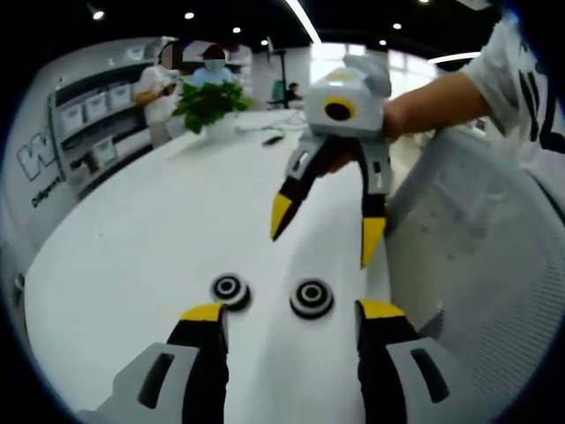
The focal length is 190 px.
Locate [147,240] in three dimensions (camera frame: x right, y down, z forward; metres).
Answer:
(-0.255, 0.043, 0.269)

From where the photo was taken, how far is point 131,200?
40.4 cm

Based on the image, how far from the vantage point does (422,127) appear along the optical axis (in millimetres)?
194

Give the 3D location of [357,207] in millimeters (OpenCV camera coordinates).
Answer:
(121, -17, 316)

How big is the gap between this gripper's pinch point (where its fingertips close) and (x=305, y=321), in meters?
0.071

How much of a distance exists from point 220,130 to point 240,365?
0.827 metres

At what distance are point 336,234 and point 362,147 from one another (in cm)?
13.7

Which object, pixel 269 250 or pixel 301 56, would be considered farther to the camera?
pixel 301 56

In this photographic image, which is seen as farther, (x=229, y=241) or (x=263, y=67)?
(x=263, y=67)

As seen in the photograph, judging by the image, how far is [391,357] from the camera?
0.046m

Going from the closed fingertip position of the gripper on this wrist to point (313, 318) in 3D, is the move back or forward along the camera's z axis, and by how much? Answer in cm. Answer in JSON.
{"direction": "forward", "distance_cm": 5.3}

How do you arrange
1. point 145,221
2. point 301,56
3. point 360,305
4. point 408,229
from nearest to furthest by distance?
point 360,305, point 408,229, point 145,221, point 301,56

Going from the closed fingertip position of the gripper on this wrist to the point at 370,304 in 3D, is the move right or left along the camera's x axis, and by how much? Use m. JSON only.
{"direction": "right", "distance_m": 0.044}

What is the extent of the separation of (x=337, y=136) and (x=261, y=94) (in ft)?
17.664

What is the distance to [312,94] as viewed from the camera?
13.2cm

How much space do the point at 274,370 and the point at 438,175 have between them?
0.326 m

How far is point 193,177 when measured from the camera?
465 millimetres

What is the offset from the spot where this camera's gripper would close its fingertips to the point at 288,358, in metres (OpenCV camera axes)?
(-0.004, 0.072, 0.022)

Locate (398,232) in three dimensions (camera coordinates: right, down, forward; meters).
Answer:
(0.181, 0.026, 0.272)

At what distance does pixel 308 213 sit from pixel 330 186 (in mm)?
101

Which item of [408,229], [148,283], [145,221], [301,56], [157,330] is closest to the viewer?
[157,330]

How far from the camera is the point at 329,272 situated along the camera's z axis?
21.4 centimetres

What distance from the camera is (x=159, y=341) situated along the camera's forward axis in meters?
0.137

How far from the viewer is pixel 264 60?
149.91 inches

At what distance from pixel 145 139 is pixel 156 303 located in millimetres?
2649

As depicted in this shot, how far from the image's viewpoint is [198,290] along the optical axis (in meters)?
0.197

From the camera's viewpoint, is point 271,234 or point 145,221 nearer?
point 271,234
